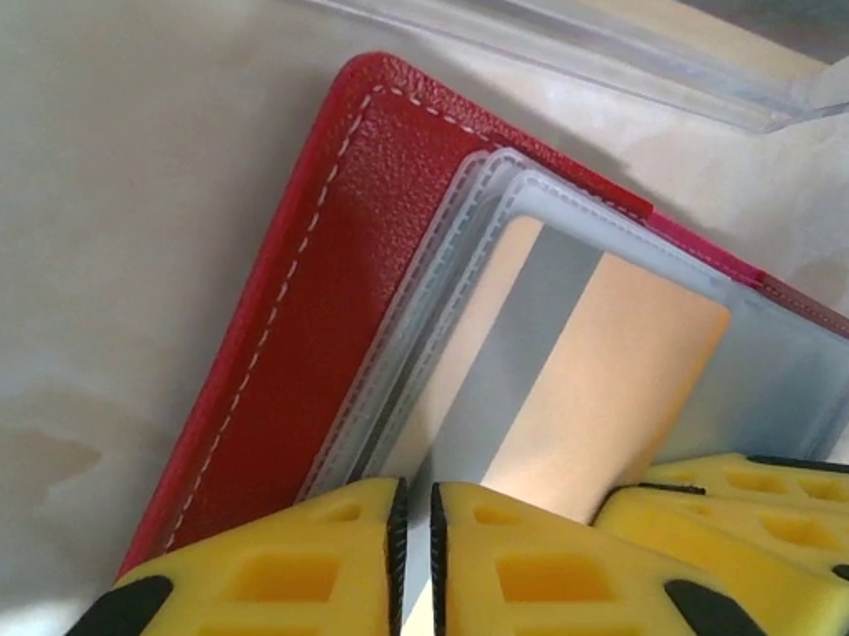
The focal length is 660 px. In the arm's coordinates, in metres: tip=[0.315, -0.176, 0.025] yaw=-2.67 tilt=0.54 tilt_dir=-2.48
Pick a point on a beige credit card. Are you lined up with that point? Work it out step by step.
Beige credit card: pixel (608, 367)
Where the gripper would land: (416, 507)
Gap right in the image ≈ 0.034 m
Gap up in the image ≈ 0.015 m
Image right, in the arm's axes = (cos(yaw), sin(yaw)) = (cos(-2.67), sin(-2.67)) = (-0.891, -0.454)
Image up, in the arm's axes = (-sin(yaw), cos(yaw)) = (0.454, -0.891)
Move = gap right * image right + gap up * image up = 0.034 * (-0.891, -0.454) + 0.015 * (0.454, -0.891) = (-0.023, -0.029) m
New position = tip + move = (0.315, -0.176) + (-0.023, -0.029) = (0.292, -0.205) m
Length of the move = sqrt((-0.023)^2 + (-0.029)^2) = 0.037 m
Lined up (within 0.02 m)? 0.037 >= 0.02, so no
